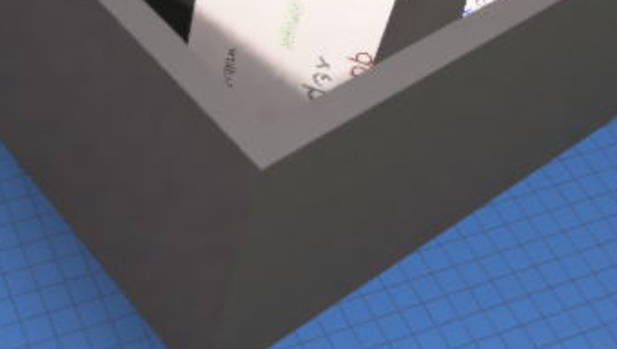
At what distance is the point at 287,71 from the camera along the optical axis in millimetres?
364

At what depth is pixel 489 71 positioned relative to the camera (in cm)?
34.9

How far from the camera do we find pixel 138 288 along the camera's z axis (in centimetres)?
38.1

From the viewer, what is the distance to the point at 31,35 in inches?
14.06

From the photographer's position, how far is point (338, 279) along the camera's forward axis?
1.285ft

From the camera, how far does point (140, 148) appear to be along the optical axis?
1.091 ft
